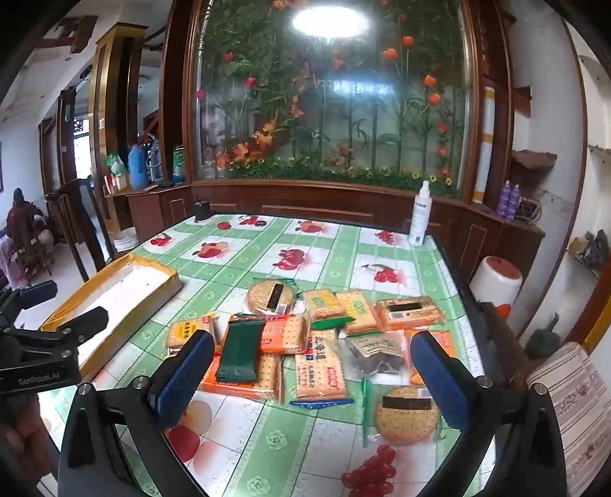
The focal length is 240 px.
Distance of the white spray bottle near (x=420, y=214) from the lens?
54.1 cm.
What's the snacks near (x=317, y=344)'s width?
5.3 cm.
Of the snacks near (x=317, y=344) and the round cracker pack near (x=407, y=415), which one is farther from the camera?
The snacks.
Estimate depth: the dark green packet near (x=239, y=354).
25.1 cm.
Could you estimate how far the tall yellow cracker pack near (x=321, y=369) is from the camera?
25.3 cm.
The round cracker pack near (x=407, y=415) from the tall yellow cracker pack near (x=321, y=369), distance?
11.3 cm.
